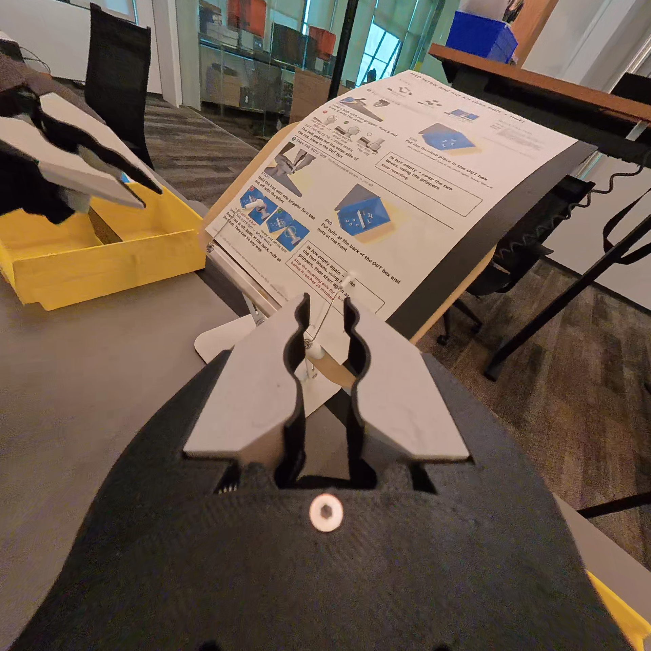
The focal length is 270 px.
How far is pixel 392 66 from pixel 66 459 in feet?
20.166

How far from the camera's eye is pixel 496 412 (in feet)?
4.845

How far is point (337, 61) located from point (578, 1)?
2646 mm

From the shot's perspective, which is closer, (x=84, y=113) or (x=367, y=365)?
(x=367, y=365)

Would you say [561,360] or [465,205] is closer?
[465,205]

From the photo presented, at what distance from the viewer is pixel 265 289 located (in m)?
0.327

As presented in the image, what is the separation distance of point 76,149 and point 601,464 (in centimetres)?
221.1

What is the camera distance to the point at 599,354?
223.0cm

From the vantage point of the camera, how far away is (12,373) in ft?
1.162

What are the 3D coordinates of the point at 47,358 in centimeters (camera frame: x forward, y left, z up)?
(37.8, 38.4, -4.6)

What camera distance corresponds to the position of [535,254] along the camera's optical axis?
1.506 m

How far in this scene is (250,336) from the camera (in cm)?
10.2

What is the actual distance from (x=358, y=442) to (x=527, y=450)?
172.5cm

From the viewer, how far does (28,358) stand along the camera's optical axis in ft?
1.219

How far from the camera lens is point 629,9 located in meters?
2.145

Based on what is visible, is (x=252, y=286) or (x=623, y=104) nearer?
(x=252, y=286)

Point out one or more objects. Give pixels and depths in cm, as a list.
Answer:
- yellow bin (105, 253): 42.9 cm
- instruction sheet (405, 183): 31.2 cm
- grey table (88, 370): 38.1 cm

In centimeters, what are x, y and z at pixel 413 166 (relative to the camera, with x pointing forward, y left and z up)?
(31.7, -10.2, 18.5)
